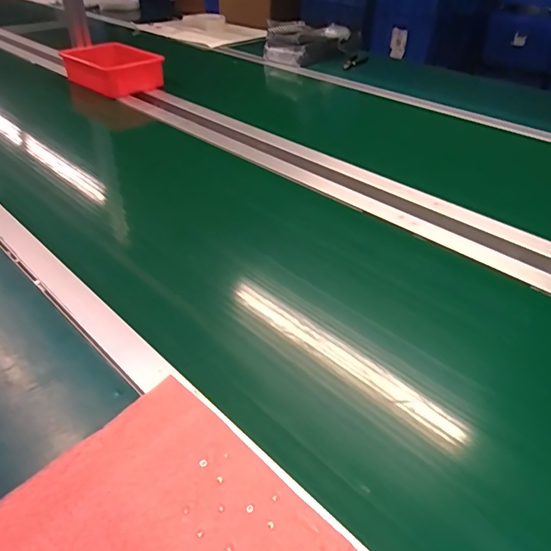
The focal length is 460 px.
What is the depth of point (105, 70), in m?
1.188
